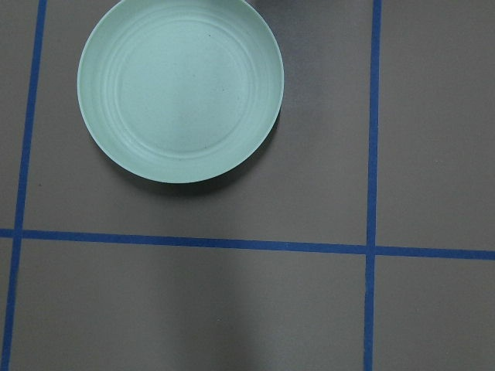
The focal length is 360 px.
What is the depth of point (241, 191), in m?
0.41
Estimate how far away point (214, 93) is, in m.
0.42
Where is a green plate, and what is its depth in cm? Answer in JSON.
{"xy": [181, 76], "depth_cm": 42.2}
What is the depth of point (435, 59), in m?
0.42
